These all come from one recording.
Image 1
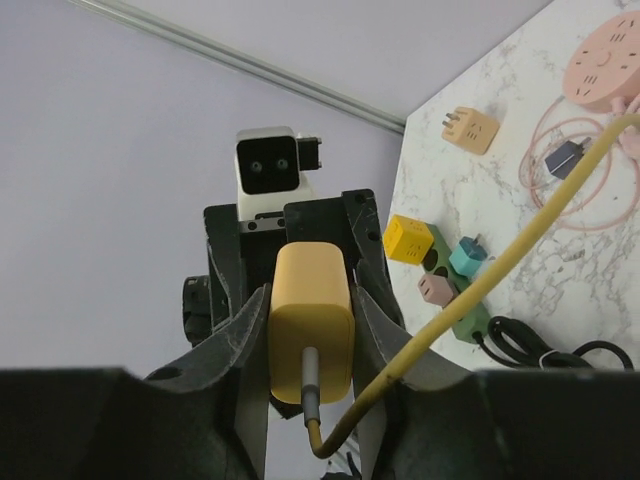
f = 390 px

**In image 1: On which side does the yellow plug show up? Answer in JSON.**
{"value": "right"}

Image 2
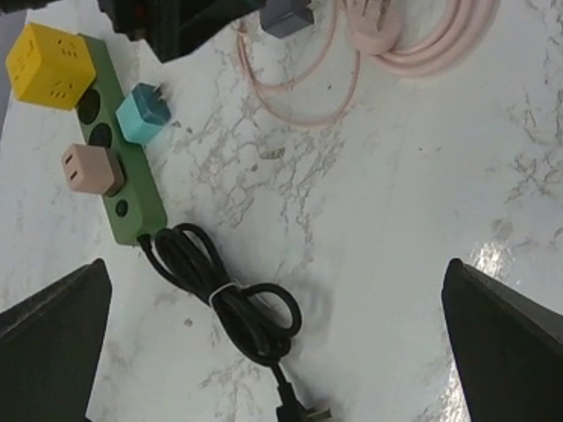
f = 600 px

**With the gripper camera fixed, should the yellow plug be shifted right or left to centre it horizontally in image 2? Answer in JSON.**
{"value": "right"}

